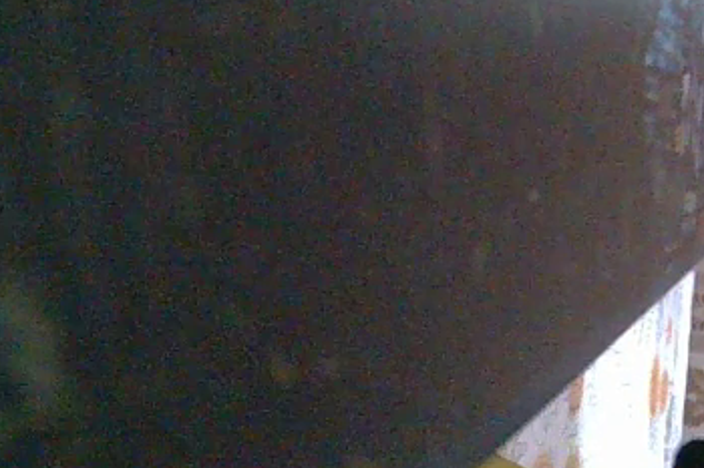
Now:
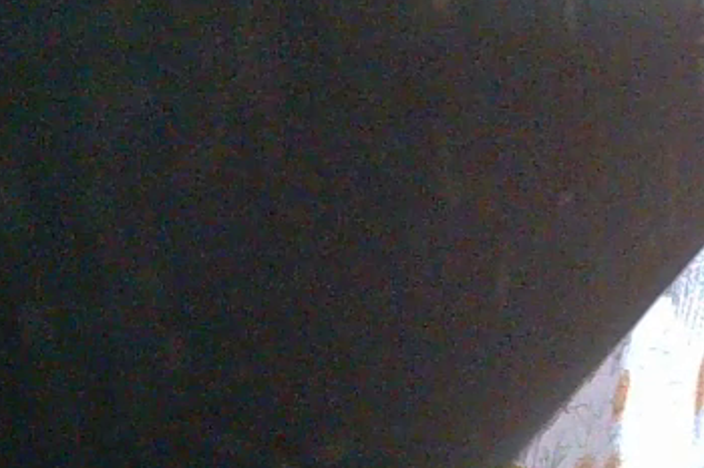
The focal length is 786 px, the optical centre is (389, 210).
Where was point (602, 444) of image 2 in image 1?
[560, 443]
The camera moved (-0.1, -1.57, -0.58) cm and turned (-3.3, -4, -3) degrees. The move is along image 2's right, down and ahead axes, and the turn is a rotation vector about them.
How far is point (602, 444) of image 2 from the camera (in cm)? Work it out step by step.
Match in image 1: (560, 443)
Lens distortion: small
Corrected for the turn = (560, 443) rotated by (3.3, 4, 3) degrees = (604, 408)
Shift in y = 408 - 444 = -36 px
Pixels from centre = 408 - 210 = 198 px
Depth = (focal length * move down - pixels from centre * move ahead) / shift = (786 * (-1.57) - 198 * (-0.58)) / (-36) = (-1234.02 - (-114.84)) / (-36) = -1119.18 / (-36) = 31.1 cm
